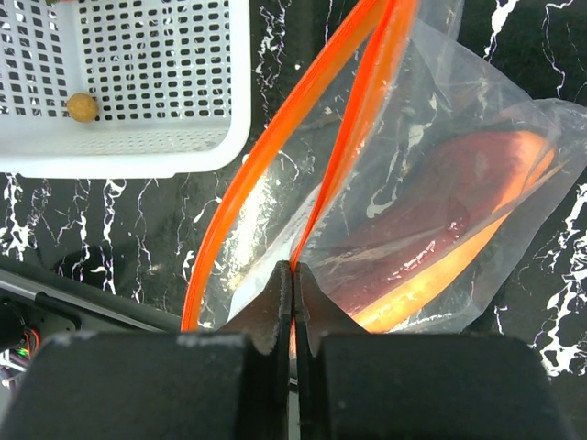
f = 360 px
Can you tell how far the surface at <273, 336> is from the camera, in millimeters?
about 75 millimeters
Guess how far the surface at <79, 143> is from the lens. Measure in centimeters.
about 33.3 centimeters
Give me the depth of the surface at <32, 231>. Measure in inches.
about 17.2 inches
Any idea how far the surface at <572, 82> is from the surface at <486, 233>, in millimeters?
about 133 millimeters
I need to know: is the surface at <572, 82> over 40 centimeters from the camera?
no
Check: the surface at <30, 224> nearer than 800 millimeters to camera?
yes
